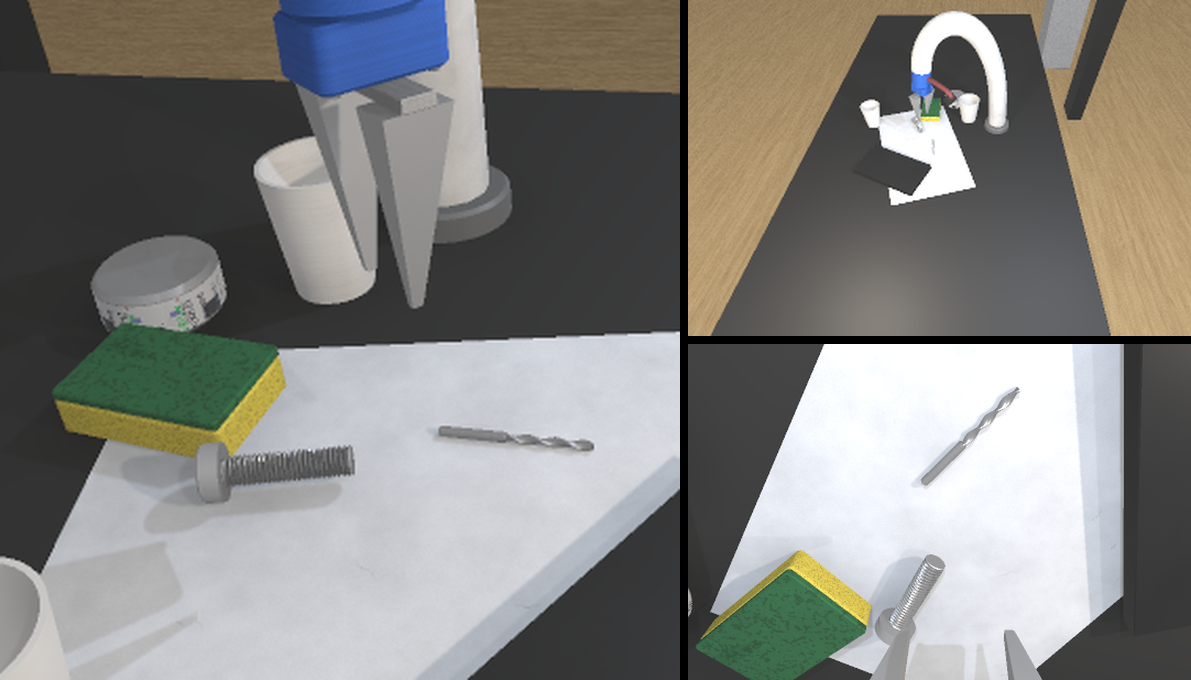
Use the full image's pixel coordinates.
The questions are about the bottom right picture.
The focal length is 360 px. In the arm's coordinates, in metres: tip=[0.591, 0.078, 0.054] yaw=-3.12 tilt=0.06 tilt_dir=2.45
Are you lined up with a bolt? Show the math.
Bolt: pixel (909, 601)
Where the gripper would land: (950, 512)
Offset right in the picture ≈ -0.030 m
Offset up in the picture ≈ -0.060 m
Picture right, in the arm's axes = (cos(yaw), sin(yaw)) = (cos(-3.12), sin(-3.12)) = (-1.000, -0.022)
Picture up, in the arm's axes = (-sin(yaw), cos(yaw)) = (0.022, -1.000)
Move = offset right * picture right + offset up * picture up = -0.030 * (-1.000, -0.022) + (-0.060) * (0.022, -1.000) = (0.029, 0.061) m
Target = tip + move = (0.591, 0.078) + (0.029, 0.061) = (0.620, 0.139) m
Distance to move = sqrt(0.029^2 + 0.061^2) = 0.068 m
Lined up (within 0.02 m)? 0.068 >= 0.02, so no
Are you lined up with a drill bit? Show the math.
Drill bit: pixel (968, 439)
Where the gripper would land: (950, 512)
Offset right in the picture ≈ 0.010 m
Offset up in the picture ≈ 0.052 m
Picture right, in the arm's axes = (cos(yaw), sin(yaw)) = (cos(-3.12), sin(-3.12)) = (-1.000, -0.022)
Picture up, in the arm's axes = (-sin(yaw), cos(yaw)) = (0.022, -1.000)
Move = offset right * picture right + offset up * picture up = 0.010 * (-1.000, -0.022) + 0.052 * (0.022, -1.000) = (-0.009, -0.052) m
Target = tip + move = (0.591, 0.078) + (-0.009, -0.052) = (0.582, 0.026) m
Distance to move = sqrt((-0.009)^2 + (-0.052)^2) = 0.053 m
Lined up (within 0.02 m)? 0.053 >= 0.02, so no
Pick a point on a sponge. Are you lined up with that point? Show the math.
Sponge: pixel (787, 623)
Where the gripper would land: (950, 512)
Offset right in the picture ≈ -0.119 m
Offset up in the picture ≈ -0.072 m
Picture right, in the arm's axes = (cos(yaw), sin(yaw)) = (cos(-3.12), sin(-3.12)) = (-1.000, -0.022)
Picture up, in the arm's axes = (-sin(yaw), cos(yaw)) = (0.022, -1.000)
Move = offset right * picture right + offset up * picture up = -0.119 * (-1.000, -0.022) + (-0.072) * (0.022, -1.000) = (0.117, 0.075) m
Target = tip + move = (0.591, 0.078) + (0.117, 0.075) = (0.708, 0.153) m
Distance to move = sqrt(0.117^2 + 0.075^2) = 0.139 m
Lined up (within 0.02 m)? 0.139 >= 0.02, so no
